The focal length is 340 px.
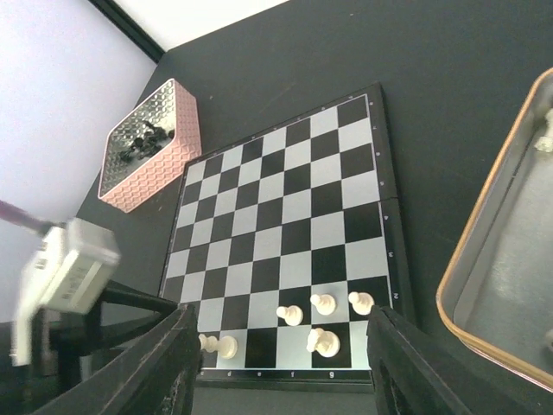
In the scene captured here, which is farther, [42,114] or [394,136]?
[42,114]

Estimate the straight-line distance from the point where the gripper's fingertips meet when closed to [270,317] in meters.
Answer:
0.202

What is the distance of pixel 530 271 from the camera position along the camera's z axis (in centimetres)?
21.2

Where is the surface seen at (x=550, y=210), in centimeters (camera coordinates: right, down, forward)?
(18.3, 0.1, 22.0)

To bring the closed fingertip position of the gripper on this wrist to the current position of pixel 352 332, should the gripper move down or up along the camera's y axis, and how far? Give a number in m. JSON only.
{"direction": "down", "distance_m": 0.057}

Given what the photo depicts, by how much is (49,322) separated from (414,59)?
0.390m

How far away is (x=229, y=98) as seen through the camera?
1.731 ft

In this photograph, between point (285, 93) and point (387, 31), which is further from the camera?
point (285, 93)

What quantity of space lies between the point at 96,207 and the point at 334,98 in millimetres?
481

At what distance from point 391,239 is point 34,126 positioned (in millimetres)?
713

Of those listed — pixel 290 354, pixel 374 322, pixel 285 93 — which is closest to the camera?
pixel 374 322

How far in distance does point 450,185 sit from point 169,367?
10.29 inches

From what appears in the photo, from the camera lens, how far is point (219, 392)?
0.987ft

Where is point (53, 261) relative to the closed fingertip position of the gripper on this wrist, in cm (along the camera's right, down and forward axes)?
(-11.8, -0.5, 8.0)

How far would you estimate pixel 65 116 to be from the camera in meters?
0.701

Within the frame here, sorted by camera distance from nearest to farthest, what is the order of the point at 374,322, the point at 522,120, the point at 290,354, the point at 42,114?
the point at 374,322
the point at 522,120
the point at 290,354
the point at 42,114

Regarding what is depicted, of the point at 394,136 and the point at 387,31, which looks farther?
the point at 387,31

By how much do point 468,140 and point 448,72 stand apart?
3.35 inches

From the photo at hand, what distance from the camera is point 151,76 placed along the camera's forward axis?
775mm

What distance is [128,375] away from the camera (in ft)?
0.193

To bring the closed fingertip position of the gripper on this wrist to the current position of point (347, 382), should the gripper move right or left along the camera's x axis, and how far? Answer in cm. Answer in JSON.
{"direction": "right", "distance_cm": 4.9}

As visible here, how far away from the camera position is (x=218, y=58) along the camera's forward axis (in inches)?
24.48

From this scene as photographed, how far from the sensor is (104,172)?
0.561 meters

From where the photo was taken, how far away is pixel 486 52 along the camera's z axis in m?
0.305

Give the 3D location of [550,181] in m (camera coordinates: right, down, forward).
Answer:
(0.189, -0.018, 0.227)

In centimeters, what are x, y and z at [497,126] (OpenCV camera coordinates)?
(18.0, -6.6, 26.9)

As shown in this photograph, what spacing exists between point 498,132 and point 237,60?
435 mm
